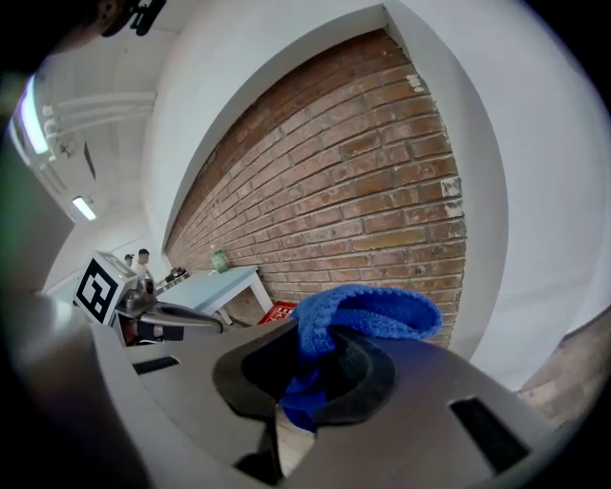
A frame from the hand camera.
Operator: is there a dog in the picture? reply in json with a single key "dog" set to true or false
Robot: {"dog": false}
Operator: Give the 3D distance separating the point located at (280, 310) and pixel (260, 173). Use centimeters.
Robot: 65.7
Operator: what is distance of pixel (287, 277) to the camera
Use centimeters.
Robot: 72.8
Operator: how far away is the point located at (280, 310) from the camera in this shot
Use centimeters.
Robot: 68.8
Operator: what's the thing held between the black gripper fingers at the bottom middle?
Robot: a blue cloth
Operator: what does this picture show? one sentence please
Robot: a fisheye view from a gripper holding a blue cloth in a white room, with a brick wall set in an arch and a light-coloured table in the background.
Operator: What's the distance to pixel (274, 262) from the camera position? Use centimeters.
Robot: 73.3
